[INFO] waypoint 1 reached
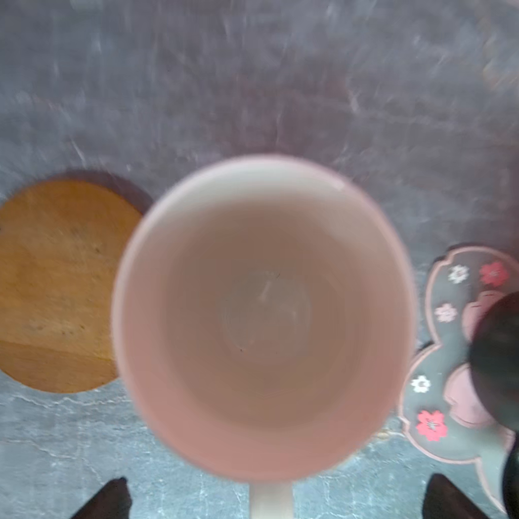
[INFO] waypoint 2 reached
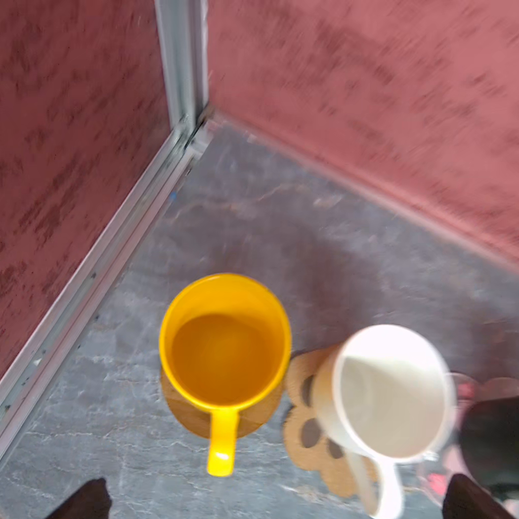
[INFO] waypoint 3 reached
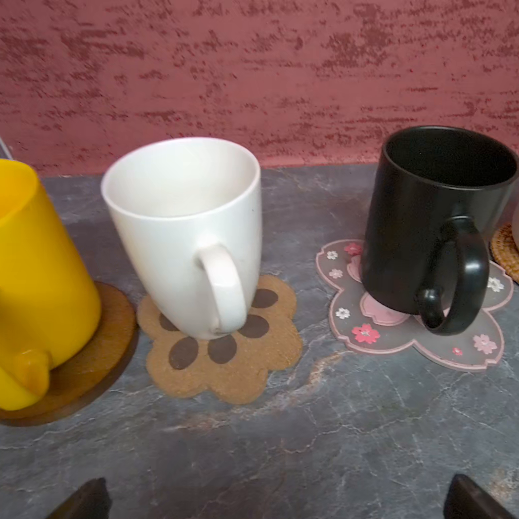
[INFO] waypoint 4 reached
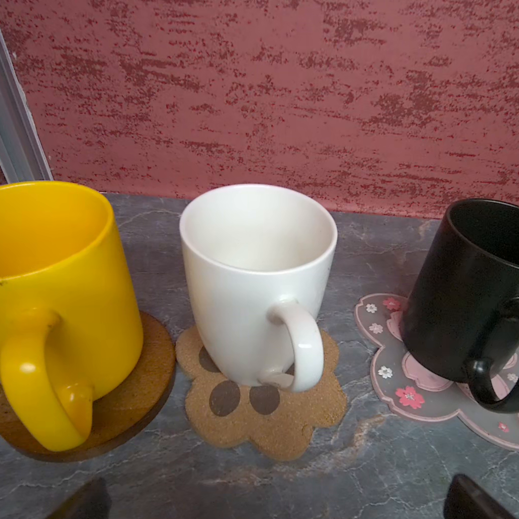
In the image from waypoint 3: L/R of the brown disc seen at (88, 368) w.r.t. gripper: left
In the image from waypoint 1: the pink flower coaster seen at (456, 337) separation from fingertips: 6 inches
